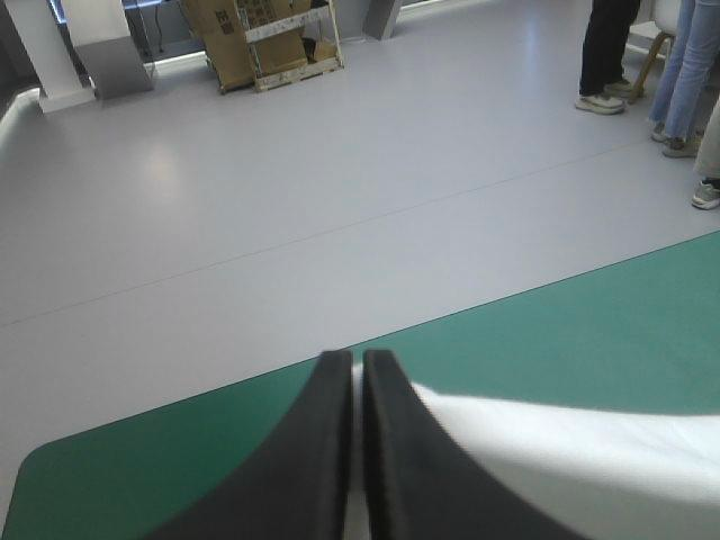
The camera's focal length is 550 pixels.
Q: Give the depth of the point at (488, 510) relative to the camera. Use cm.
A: Estimated at 6.4 cm.
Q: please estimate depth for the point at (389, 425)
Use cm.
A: About 8.5 cm.
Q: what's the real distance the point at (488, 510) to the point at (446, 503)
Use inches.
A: I'd say 0.2 in.
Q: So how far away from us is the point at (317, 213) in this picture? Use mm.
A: About 2750 mm from the camera.
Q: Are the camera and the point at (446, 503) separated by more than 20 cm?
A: no
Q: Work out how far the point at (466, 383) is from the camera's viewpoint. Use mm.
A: Around 714 mm.
